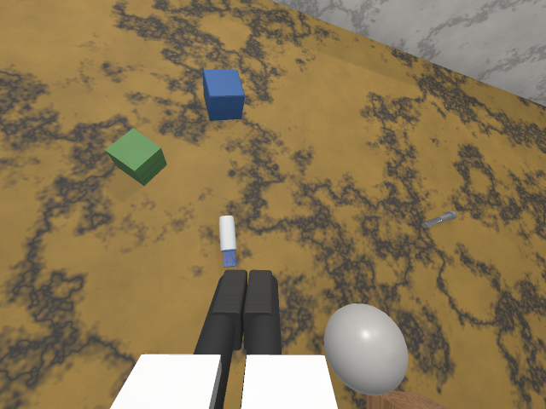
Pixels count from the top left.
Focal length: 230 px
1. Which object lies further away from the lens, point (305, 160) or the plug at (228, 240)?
point (305, 160)
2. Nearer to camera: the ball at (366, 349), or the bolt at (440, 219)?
the ball
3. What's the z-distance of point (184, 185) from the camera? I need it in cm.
24.3 centimetres
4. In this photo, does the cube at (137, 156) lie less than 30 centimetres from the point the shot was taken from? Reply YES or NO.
YES
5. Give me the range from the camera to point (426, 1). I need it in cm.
36.2 centimetres
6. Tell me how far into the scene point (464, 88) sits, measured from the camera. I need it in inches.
17.4 inches
